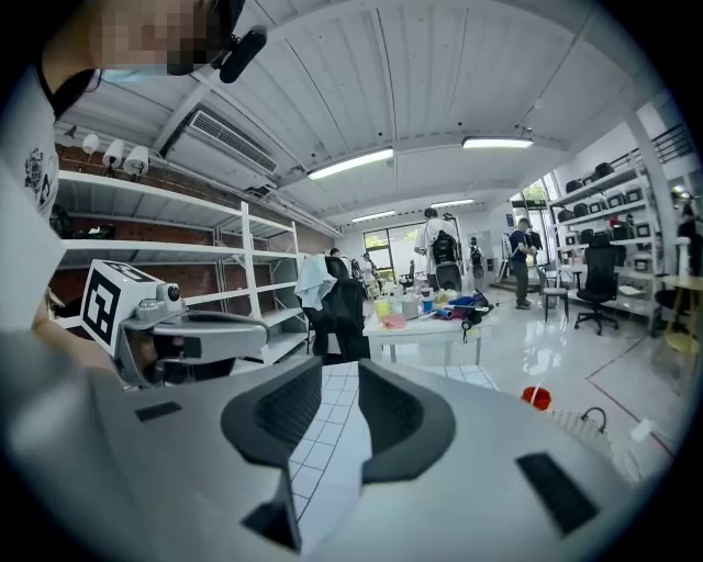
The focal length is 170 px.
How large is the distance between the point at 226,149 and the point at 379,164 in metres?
2.342

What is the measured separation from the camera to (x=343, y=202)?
3.971 metres

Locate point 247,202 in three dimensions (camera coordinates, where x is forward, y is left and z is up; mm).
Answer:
(2404, 1553, 1301)

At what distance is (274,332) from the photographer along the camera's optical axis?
2639 millimetres

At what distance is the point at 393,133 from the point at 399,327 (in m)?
2.527

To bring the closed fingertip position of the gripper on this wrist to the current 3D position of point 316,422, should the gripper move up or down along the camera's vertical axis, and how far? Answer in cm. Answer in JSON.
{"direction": "down", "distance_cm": 32.7}

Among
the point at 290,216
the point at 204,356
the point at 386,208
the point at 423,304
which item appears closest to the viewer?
the point at 204,356

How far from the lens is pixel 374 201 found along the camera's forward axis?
12.899 ft

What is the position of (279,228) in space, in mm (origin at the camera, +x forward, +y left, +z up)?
(2296, 902, 759)

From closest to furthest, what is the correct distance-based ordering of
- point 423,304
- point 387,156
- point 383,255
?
point 423,304 < point 387,156 < point 383,255

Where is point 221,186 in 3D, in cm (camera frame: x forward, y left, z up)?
(177.1, 161.4, 127.7)

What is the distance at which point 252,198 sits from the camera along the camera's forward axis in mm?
2351

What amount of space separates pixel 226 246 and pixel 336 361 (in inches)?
79.44

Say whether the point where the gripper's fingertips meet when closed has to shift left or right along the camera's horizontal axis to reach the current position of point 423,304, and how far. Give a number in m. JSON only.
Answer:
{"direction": "right", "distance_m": 0.433}

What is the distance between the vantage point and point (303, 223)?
3988 mm

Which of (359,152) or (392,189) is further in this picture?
(392,189)

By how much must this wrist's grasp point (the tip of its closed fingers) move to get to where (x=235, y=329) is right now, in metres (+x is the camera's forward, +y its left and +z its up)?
(0.010, 0.077, 0.013)

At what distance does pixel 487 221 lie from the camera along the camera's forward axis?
432.6cm

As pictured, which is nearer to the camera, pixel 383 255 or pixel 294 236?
pixel 294 236

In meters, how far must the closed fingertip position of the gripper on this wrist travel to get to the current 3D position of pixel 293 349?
2.575

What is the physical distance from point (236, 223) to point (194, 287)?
0.908 meters

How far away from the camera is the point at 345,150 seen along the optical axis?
211.1 cm

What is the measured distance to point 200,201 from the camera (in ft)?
3.648

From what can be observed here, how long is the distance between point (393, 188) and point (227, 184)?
3308 mm

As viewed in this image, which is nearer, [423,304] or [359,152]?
[423,304]

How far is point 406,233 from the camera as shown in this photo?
5.190m

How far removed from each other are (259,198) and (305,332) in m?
2.361
